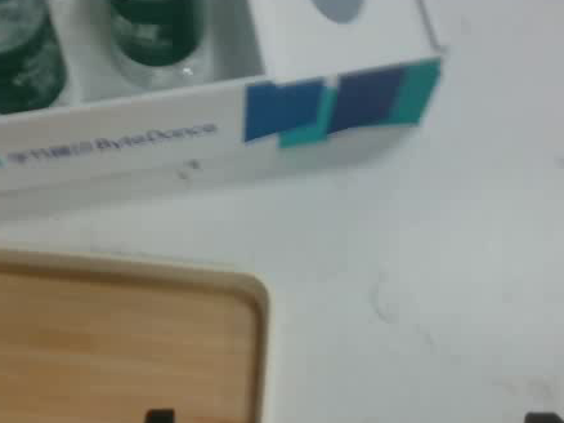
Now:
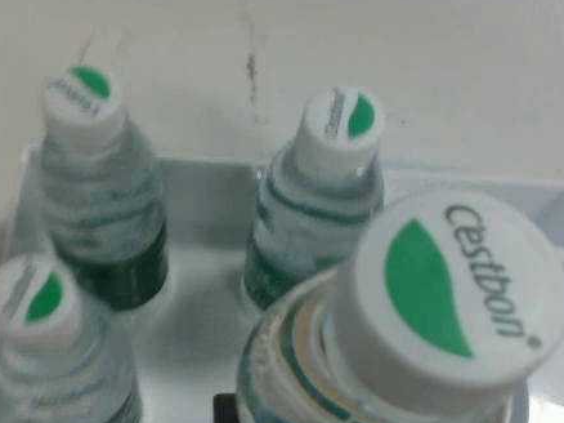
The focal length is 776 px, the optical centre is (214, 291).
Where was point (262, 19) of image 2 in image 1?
out of view
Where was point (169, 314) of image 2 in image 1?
[75, 17]
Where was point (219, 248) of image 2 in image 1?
out of view
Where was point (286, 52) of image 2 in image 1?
out of view
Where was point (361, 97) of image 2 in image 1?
out of view
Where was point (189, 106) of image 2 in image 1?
out of view
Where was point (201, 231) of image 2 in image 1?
out of view
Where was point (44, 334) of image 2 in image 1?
out of view
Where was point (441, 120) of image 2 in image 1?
out of view
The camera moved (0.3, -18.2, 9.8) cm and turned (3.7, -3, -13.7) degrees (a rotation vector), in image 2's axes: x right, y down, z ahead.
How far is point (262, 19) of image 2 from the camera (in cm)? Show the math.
Same point in image 1: out of view, so can't triangulate
Depth by eye ≈ 54.6 cm
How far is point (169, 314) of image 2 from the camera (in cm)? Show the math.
Same point in image 1: (75, 17)
Lens distortion: small
Corrected for the turn = (75, 17) rotated by (-3.7, 3, 13.7) degrees = (180, 54)
Disparity in y = 54 - 314 = -260 px
Pixels from centre = 54 - 291 = -237 px
Depth = (focal length · move down - pixels from centre · move ahead) / disparity = (776 · (-18.2) - (-237) · 9.8) / (-260) = (-14123.2 - (-2322.6)) / (-260) = -11800.6 / (-260) = 45.4 cm
